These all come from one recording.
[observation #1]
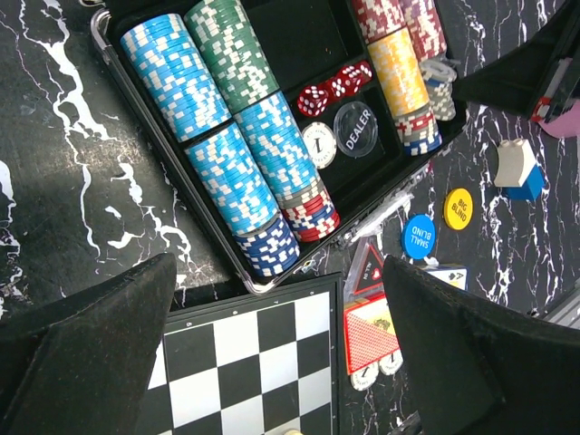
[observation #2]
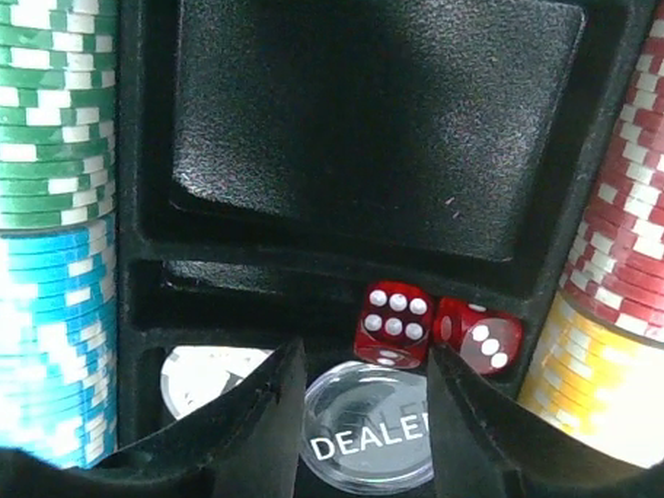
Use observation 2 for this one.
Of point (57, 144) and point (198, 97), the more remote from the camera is point (198, 97).
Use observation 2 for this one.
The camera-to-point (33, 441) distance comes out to 13.2 cm.
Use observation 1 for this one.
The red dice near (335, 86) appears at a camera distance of 28.8 cm.
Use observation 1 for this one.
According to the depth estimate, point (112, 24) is 19.8 cm from the camera.
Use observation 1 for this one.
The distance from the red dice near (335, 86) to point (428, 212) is 19.7 cm.
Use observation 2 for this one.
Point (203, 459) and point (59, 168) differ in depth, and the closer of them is point (203, 459).
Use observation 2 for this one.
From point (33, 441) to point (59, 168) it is 6.5 cm.
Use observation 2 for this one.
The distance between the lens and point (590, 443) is 12.9 cm.
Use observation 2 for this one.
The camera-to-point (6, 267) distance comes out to 11.5 cm.
